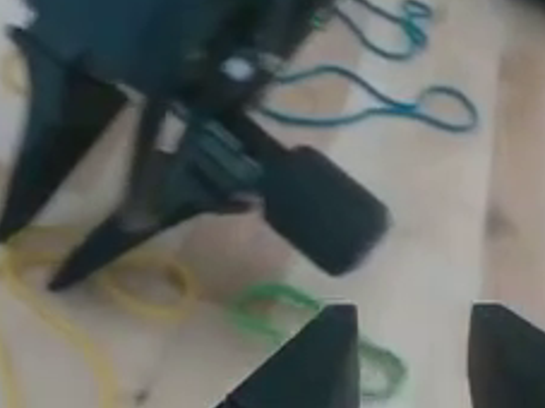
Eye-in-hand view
Q: Depth estimate for point (x=176, y=267), please. (Unit: centimeters) Tell me briefly.
A: The z-distance from the camera to point (x=176, y=267) is 32.2 cm.
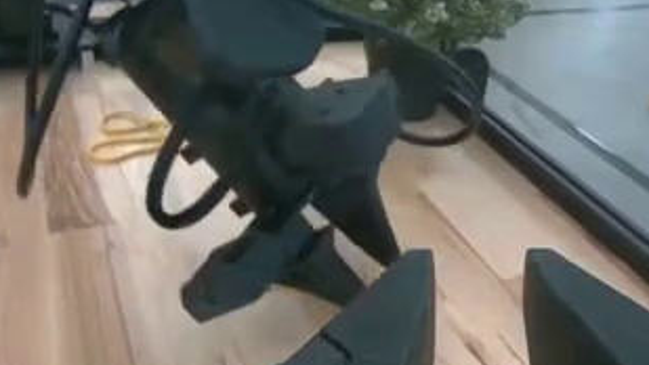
Q: Depth estimate for point (x=150, y=227), please. (Unit: centimeters) Tell me briefly.
A: The z-distance from the camera to point (x=150, y=227) is 48.4 cm.
